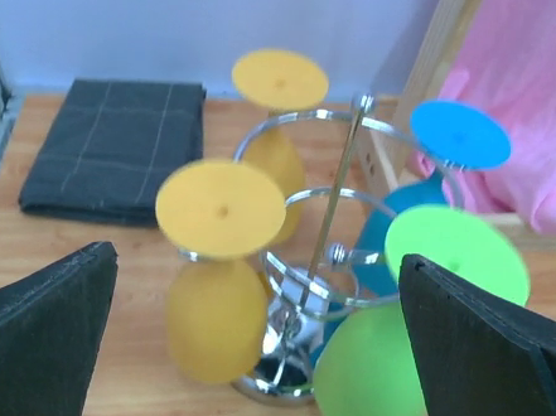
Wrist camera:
The dark cloth is roughly 194 millimeters across.
In camera coordinates, the dark cloth has a depth of 628 millimeters.
